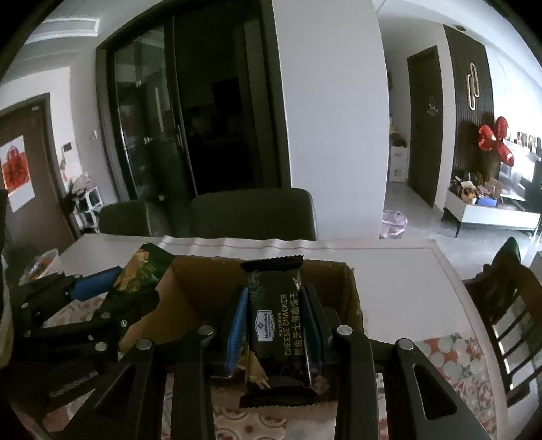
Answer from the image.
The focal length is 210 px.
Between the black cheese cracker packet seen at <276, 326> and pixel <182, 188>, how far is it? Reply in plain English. My estimate is 163.0 cm.
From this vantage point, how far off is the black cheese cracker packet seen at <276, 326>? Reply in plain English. It's about 9.6 cm away.
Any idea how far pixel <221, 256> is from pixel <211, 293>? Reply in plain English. I'd say 23.8 cm.
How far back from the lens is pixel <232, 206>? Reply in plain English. The depth is 58.1 cm.
